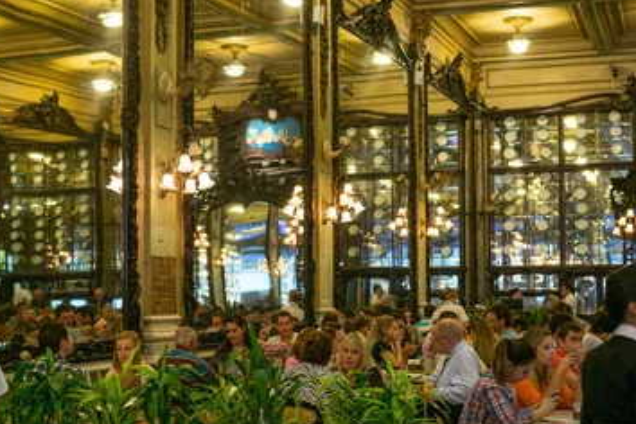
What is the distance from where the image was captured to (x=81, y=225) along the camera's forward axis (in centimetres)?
810

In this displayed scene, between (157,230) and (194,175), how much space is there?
2.09 ft

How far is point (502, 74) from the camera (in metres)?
20.7

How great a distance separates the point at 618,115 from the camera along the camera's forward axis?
19.7 m

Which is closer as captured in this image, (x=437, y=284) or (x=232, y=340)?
(x=232, y=340)

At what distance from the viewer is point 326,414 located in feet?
13.5

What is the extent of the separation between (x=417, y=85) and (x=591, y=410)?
43.9ft

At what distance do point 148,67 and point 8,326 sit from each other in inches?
99.2

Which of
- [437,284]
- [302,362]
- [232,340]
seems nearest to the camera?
[302,362]

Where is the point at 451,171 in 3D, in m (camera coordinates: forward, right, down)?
(19.78, 2.25, -0.68)

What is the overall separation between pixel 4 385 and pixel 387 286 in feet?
43.2

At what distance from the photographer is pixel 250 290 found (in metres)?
11.4

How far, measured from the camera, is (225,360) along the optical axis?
8292 mm

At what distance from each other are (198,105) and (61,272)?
231 centimetres

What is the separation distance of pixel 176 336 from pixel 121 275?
1096mm

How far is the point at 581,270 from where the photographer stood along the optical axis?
19466 mm

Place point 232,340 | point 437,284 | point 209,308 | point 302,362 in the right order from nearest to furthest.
point 302,362
point 232,340
point 209,308
point 437,284

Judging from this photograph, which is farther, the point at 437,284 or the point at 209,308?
the point at 437,284

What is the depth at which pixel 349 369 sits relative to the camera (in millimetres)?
7128

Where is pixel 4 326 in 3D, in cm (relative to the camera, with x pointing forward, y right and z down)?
(732, -200, 73)

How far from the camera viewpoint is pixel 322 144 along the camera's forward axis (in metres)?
13.0

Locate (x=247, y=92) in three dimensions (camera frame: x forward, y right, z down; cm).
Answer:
(1153, -70, -118)

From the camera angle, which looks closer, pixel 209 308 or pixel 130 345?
pixel 130 345
